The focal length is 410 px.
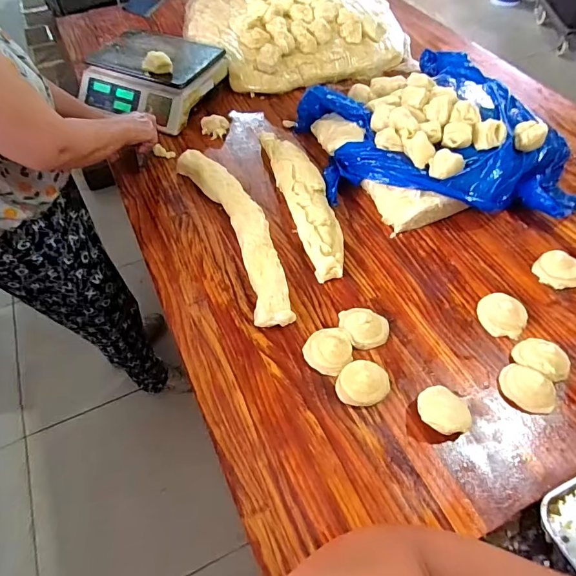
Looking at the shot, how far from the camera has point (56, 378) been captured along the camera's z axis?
1619 mm

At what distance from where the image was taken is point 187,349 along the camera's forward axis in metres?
0.732

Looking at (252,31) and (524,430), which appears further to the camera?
(252,31)

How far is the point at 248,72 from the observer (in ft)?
3.867

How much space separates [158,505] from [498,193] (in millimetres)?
1265

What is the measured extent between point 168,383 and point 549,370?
115.6 cm

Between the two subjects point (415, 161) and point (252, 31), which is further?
point (252, 31)

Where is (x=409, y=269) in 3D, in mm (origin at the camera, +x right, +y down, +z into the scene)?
(243, -37, 826)

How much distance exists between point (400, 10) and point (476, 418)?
4.658ft

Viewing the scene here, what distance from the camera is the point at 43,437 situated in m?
1.377

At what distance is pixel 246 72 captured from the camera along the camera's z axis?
1.180 meters

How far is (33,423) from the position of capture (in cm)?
150.1

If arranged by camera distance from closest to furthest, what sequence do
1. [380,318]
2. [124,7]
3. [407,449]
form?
1. [407,449]
2. [380,318]
3. [124,7]

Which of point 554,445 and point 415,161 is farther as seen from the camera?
point 415,161

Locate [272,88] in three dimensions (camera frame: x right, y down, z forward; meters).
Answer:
(-0.046, -0.576, 1.196)

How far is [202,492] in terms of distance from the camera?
127.6cm

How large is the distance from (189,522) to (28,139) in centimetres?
110.6

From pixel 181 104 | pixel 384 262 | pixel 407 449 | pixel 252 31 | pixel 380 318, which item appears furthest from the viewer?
pixel 252 31

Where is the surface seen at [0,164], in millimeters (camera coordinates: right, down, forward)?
(-488, -209, 702)

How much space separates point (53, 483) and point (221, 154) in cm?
112.9

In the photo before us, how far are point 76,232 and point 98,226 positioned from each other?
1.317m

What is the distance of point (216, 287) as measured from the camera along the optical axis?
31.99 inches

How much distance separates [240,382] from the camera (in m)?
0.695
